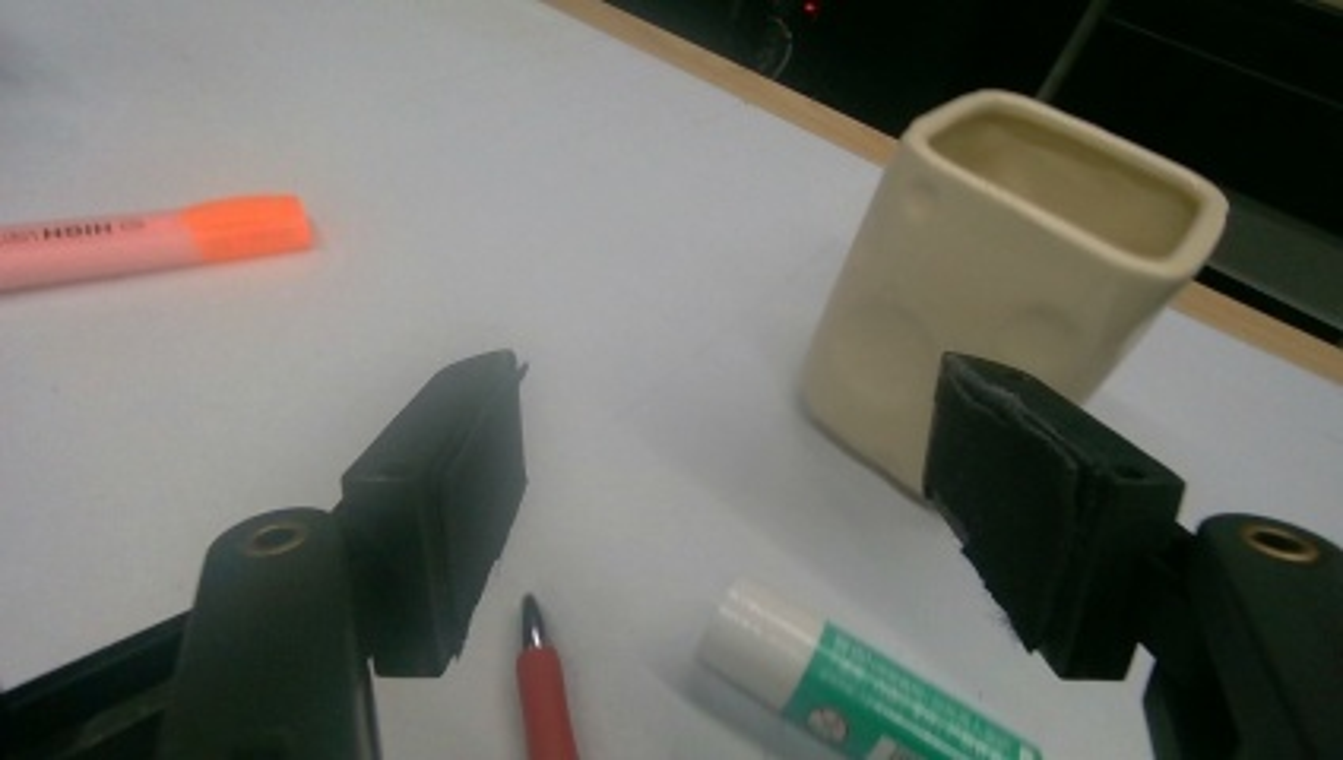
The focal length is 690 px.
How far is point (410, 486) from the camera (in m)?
0.07
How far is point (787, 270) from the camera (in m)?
0.33
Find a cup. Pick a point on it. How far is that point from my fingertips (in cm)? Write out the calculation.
Where the fingertips would meet: pixel (724, 432), depth: about 11.2 cm
Cup: pixel (1037, 232), depth: about 17.1 cm
Ahead = object depth - fingertip depth = 17.1 - 11.2 = 5.9 cm
Right of the fingertips: about 8.3 cm
Down from the fingertips: about -4.5 cm
Straight-line distance = sqrt(ahead^2 + right^2 + down^2) = sqrt(5.9^2 + 8.3^2 + (-4.5)^2) = 11.1 cm
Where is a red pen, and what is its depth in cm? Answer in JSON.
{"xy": [540, 720], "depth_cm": 16.0}
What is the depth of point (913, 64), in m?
1.60
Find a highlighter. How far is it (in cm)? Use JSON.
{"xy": [58, 251], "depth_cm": 23.3}
